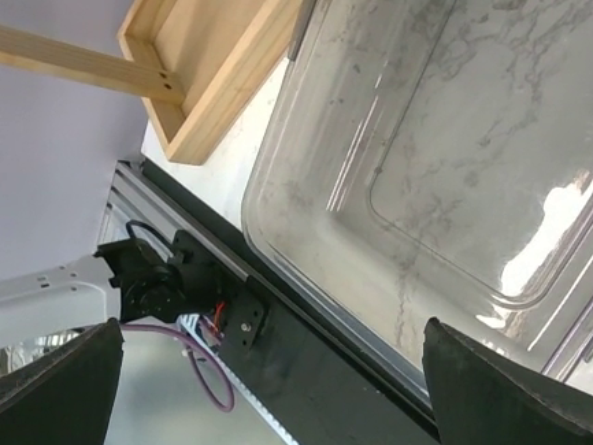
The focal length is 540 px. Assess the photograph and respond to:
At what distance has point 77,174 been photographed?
2.717ft

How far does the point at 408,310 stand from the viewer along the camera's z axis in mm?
480

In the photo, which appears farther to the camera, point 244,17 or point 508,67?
point 244,17

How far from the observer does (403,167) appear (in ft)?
1.610

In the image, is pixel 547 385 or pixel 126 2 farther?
pixel 126 2

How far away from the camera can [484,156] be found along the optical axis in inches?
17.29

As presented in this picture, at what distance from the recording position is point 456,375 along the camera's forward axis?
122mm

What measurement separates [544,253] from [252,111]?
36.7 cm

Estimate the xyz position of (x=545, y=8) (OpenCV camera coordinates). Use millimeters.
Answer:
(184, -158, 413)

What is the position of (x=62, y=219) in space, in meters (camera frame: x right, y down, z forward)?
(-0.375, -0.004, 0.845)

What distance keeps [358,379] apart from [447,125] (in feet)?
0.814

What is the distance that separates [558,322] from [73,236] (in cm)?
74.0

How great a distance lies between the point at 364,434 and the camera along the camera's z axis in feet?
1.644

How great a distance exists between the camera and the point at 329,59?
55.7 cm

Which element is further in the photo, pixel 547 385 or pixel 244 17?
pixel 244 17

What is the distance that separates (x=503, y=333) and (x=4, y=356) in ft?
4.002

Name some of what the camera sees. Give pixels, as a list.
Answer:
- clear tray [389, 204]

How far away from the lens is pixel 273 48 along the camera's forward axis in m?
0.586
